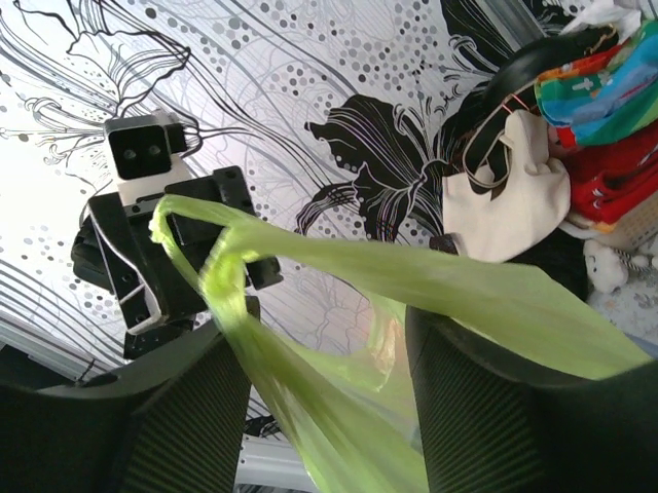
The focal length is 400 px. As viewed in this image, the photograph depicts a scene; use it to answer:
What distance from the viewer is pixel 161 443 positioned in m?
0.067

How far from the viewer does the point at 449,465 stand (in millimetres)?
90

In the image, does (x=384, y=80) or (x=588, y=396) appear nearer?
(x=588, y=396)

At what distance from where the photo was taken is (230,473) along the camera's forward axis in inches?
4.24

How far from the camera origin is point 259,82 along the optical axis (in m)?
0.710

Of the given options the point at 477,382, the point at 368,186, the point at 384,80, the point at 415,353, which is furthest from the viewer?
the point at 368,186

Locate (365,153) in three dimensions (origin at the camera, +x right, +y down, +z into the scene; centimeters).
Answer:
(7.0, -19.7, 79.7)

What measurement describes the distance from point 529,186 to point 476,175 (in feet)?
0.508

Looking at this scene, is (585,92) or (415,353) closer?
(415,353)

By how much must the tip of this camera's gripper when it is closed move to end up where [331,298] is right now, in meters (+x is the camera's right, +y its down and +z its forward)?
(0.002, 0.083, 0.732)

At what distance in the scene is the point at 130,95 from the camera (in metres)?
0.667

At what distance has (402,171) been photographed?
827 millimetres

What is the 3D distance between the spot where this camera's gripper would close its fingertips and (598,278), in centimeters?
60.2

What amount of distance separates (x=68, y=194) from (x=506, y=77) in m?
0.786

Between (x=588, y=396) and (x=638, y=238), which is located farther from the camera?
(x=638, y=238)

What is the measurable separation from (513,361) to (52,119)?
79.3 centimetres

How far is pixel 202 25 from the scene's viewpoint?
66.1cm

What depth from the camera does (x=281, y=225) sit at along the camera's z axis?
803mm

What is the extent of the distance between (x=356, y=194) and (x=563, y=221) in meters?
0.379

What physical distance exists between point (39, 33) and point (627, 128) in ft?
2.912

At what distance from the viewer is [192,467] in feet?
0.263

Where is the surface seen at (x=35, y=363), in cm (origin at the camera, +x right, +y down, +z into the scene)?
(-58.0, 21.8, 77.4)

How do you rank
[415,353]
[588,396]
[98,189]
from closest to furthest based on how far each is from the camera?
[588,396] < [415,353] < [98,189]

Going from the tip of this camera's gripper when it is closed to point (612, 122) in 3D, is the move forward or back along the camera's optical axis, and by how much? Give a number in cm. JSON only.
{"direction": "forward", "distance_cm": 40.5}

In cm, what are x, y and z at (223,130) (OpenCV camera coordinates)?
(-19.3, -22.0, 72.1)

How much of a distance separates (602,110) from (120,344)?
927 millimetres

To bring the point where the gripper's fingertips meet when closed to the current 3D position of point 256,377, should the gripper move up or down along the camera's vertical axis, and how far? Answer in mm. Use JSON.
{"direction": "down", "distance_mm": 23}
